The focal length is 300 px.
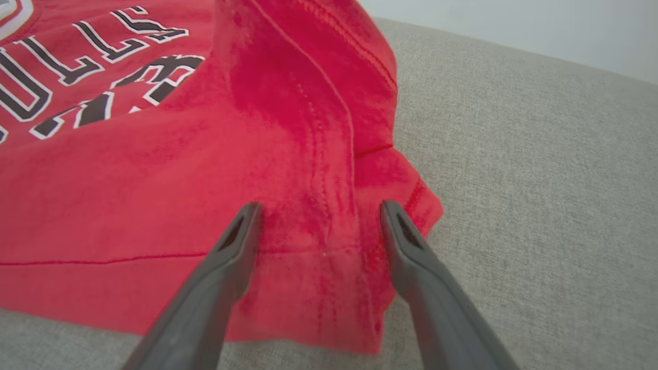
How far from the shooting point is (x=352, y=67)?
119 mm

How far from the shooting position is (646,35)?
0.367 m

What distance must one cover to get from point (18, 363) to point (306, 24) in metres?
0.166

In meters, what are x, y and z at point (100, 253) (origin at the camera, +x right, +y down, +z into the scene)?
(-0.090, 0.027, 0.116)

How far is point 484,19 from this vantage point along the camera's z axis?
42.3cm

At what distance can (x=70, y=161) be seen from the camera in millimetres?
131

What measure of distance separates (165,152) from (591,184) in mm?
227

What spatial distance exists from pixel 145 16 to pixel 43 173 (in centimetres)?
15.6

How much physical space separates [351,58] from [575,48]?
0.475 meters

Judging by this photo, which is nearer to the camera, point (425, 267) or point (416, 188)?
point (425, 267)

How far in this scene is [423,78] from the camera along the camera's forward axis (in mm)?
221

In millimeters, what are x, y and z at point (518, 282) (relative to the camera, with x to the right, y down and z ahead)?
(83, 42, 129)

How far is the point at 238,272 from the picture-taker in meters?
0.086

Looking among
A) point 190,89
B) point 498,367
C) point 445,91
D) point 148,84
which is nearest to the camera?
point 498,367

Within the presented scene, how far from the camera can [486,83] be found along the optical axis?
22.6 centimetres

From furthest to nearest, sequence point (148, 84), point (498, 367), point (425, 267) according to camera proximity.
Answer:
point (148, 84) → point (425, 267) → point (498, 367)

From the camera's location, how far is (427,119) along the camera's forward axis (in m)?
0.189

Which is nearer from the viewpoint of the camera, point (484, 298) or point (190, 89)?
point (484, 298)

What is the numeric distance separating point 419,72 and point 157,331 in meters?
0.228

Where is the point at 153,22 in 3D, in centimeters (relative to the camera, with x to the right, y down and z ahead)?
(-13.4, -12.4, 22.0)

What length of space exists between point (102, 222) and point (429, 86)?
0.688 feet

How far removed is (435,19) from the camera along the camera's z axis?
1.467 feet

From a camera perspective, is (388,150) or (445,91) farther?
(445,91)
